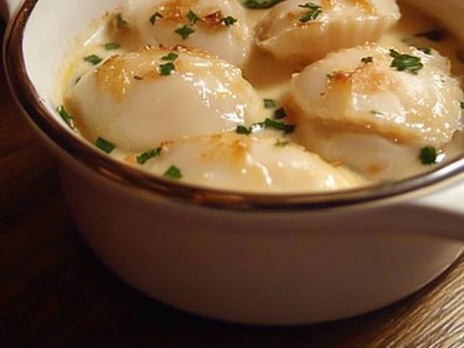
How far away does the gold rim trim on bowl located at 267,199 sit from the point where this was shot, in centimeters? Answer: Close to 34.0 centimeters.
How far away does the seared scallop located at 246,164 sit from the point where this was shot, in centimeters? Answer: Close to 36.6 centimeters.
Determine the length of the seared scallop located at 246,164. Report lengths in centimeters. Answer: Roughly 5.9 centimeters at its longest.
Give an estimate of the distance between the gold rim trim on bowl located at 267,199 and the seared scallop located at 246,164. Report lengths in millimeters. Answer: My estimate is 28 millimeters.
